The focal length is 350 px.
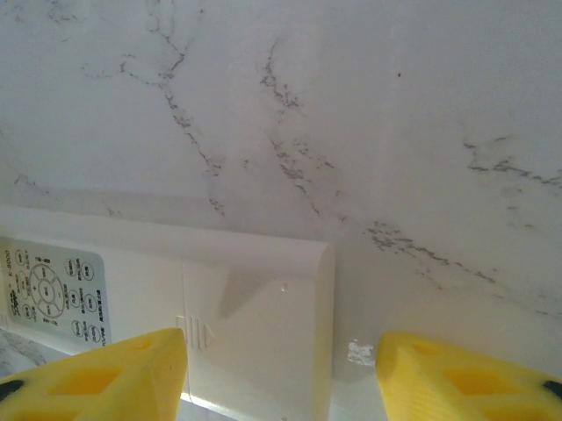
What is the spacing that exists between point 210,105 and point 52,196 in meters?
0.088

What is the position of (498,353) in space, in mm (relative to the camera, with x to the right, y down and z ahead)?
(52, 33, 82)

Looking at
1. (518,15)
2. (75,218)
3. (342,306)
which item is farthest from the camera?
(75,218)

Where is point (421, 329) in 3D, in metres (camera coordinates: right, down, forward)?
(0.036, 0.030, 0.088)

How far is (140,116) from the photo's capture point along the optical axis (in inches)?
4.60

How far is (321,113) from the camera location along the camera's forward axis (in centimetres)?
9.1

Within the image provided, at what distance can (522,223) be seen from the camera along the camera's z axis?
0.076 meters

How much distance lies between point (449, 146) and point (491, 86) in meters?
0.015

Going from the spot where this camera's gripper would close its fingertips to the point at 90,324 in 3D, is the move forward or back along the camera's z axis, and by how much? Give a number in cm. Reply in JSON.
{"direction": "forward", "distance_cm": 2.4}

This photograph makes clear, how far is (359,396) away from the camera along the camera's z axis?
98 millimetres

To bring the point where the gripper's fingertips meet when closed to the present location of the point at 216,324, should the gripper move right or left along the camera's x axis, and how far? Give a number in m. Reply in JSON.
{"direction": "left", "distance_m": 0.018}

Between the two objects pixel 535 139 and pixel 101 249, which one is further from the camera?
pixel 101 249

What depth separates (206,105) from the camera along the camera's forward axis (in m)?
0.105

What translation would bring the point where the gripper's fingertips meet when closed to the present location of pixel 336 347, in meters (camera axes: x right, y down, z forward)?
(0.015, 0.003, 0.006)

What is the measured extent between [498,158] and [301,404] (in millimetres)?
76

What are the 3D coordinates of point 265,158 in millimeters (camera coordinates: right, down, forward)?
(-4, -16, 100)

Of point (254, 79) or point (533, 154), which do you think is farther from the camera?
point (254, 79)

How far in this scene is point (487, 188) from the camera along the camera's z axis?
7.7 cm

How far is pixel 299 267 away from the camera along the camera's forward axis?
0.084 m

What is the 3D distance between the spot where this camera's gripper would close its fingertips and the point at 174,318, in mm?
33

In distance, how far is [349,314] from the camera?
0.096 meters

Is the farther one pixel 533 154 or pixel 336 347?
pixel 336 347

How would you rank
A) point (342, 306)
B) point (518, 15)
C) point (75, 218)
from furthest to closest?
point (75, 218) → point (342, 306) → point (518, 15)

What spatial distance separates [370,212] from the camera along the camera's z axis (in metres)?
0.089

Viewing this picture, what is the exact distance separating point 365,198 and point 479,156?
0.027 meters
